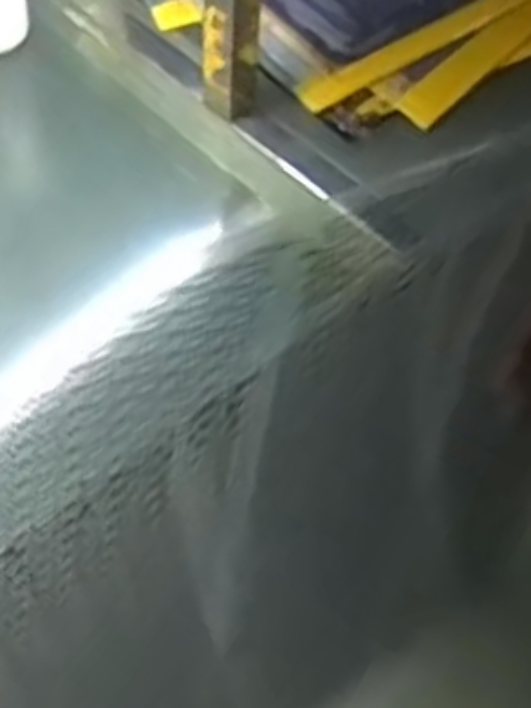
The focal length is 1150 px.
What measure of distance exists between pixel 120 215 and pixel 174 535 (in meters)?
0.537

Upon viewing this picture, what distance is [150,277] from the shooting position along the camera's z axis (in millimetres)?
835

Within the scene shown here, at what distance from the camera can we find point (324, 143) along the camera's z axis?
0.885 metres

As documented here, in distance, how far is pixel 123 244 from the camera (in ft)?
2.817

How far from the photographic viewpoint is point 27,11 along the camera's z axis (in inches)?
35.61

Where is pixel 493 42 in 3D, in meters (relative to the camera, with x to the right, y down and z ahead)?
(0.190, -0.259, 0.949)

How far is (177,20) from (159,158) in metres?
0.144

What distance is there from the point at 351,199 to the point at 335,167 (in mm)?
29

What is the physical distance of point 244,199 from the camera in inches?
34.02

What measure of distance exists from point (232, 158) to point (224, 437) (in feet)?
1.855

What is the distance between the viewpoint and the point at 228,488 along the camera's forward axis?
0.366 m

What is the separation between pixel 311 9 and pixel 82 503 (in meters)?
0.738

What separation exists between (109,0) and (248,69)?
14.6 centimetres

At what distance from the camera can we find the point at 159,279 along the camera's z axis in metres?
0.833

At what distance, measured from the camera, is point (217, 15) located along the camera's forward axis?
814 millimetres

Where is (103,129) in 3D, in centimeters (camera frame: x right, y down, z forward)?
(-12.7, -17.7, 89.1)

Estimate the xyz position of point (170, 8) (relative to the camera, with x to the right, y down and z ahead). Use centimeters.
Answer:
(-8.0, -29.3, 95.3)

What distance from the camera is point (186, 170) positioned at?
0.877 metres
